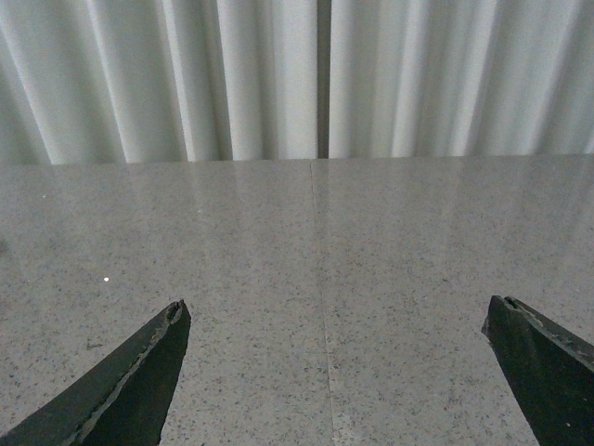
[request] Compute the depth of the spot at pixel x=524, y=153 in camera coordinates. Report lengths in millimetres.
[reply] Approximately 685 mm.
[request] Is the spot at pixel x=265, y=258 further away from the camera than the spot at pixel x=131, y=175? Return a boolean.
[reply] False
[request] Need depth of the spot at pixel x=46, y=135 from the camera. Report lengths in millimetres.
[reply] Approximately 649 mm.
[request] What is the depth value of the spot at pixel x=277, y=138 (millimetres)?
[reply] Approximately 686 mm.
